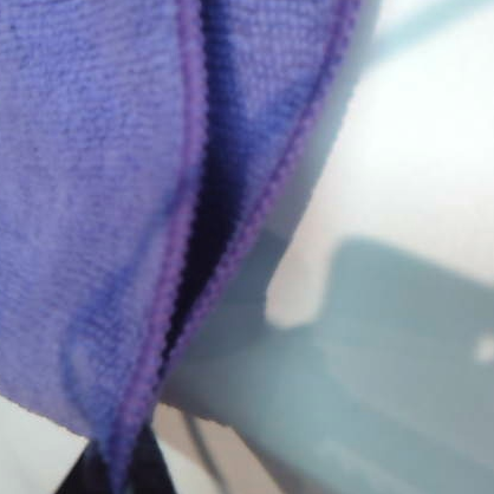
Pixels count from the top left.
<question>Tell me which way, left or right, the TCP should go for the cloth at column 12, row 92.
[A] right [B] left</question>
<answer>B</answer>
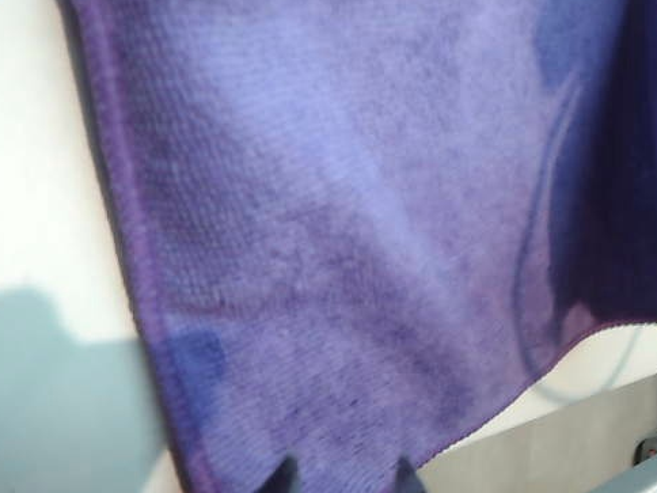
<question>Tell me which way, left or right, the TCP should go for the cloth at column 417, row 144.
[A] right [B] left</question>
<answer>A</answer>
